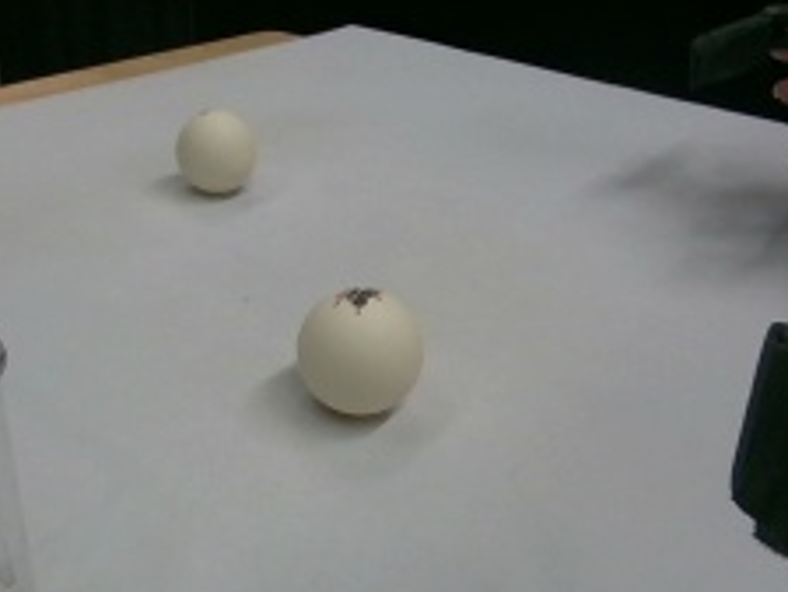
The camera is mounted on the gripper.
the white ping-pong ball @ (358,341) how wide
Roughly is fine. 4 centimeters
